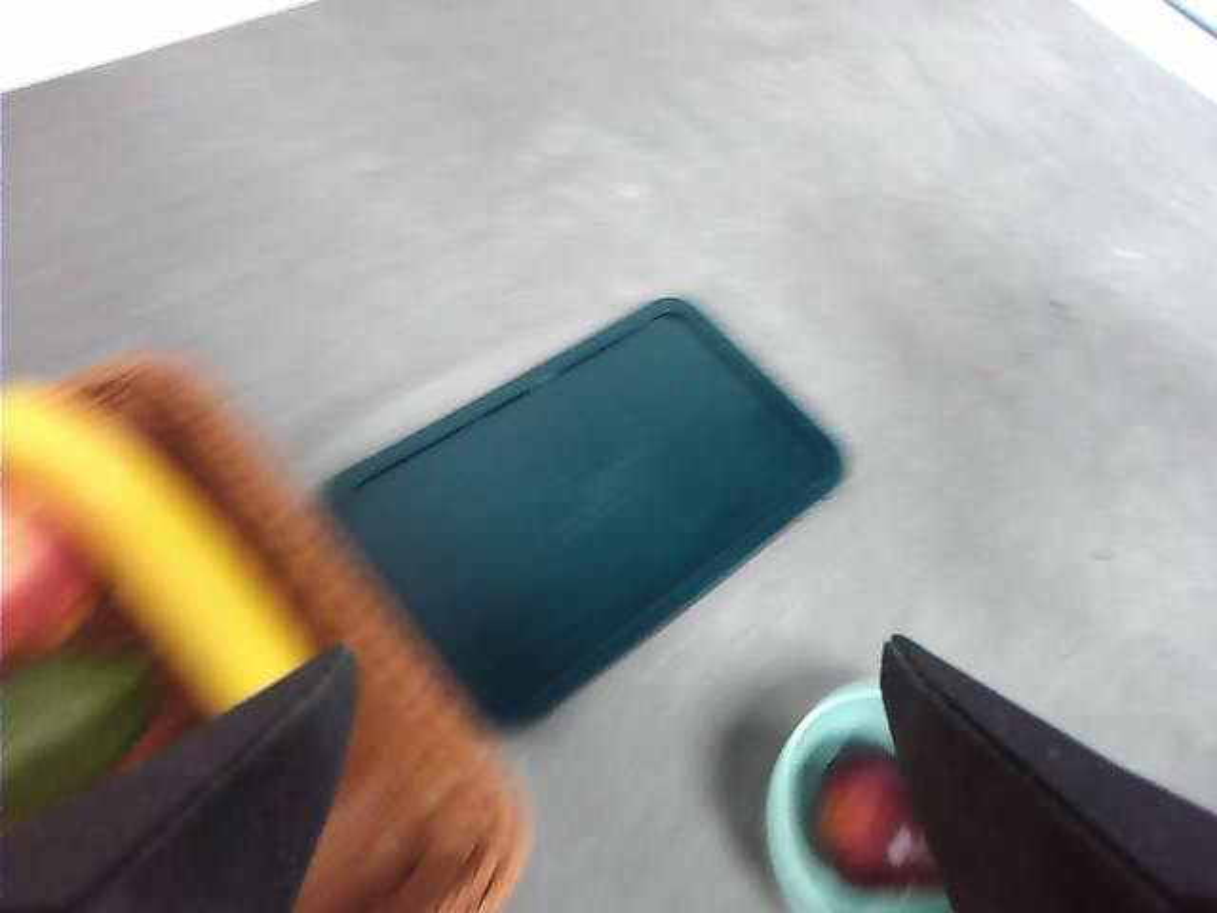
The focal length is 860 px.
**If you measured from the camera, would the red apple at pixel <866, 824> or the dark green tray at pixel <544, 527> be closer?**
The red apple.

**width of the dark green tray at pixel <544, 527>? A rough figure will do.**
About 159 millimetres.

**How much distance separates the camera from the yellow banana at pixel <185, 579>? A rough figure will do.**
About 361 millimetres.

